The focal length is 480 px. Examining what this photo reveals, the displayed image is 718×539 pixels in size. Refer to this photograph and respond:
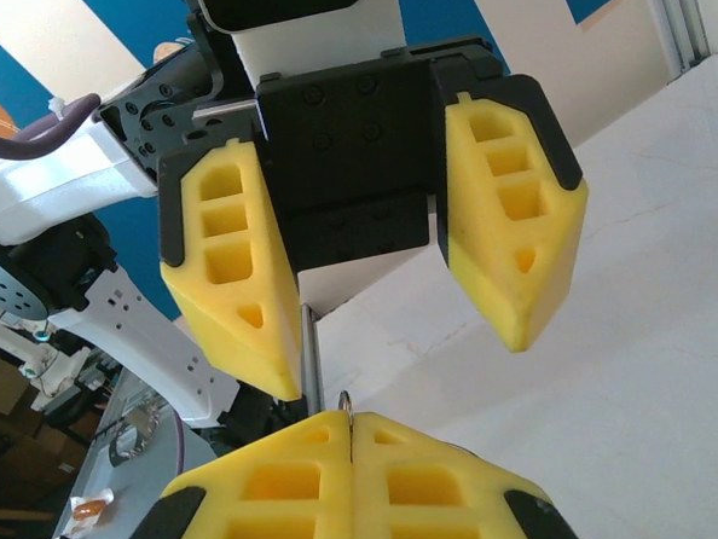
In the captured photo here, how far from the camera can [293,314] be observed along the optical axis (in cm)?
12.1

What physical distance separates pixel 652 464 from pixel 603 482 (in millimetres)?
39

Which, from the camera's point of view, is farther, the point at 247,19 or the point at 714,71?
the point at 714,71

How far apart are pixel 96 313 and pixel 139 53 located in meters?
0.395

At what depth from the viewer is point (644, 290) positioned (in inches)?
18.85

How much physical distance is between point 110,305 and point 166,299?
413 mm

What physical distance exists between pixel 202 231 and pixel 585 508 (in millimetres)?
396

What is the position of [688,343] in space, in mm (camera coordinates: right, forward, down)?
(287, 418, 65)

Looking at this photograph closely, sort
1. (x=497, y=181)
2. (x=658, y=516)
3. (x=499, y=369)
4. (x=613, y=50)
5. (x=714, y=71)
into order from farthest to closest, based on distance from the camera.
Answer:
(x=613, y=50) → (x=714, y=71) → (x=499, y=369) → (x=658, y=516) → (x=497, y=181)

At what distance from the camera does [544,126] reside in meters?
0.120

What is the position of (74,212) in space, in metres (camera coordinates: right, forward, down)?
(-0.194, 0.317, -0.039)

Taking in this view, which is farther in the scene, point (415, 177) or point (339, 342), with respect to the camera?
point (339, 342)

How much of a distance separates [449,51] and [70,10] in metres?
0.651

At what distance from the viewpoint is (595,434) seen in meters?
0.412

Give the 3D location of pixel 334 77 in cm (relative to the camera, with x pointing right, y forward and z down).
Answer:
(-0.7, 13.4, -5.5)

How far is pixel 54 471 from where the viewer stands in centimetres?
255.2

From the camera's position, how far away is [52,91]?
63.3cm

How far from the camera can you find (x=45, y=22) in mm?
591

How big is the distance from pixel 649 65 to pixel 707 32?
0.076 m

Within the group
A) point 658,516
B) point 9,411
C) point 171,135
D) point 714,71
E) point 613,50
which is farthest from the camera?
point 9,411

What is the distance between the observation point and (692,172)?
0.546 meters

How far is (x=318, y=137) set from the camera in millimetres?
145

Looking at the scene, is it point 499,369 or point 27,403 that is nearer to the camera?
point 499,369
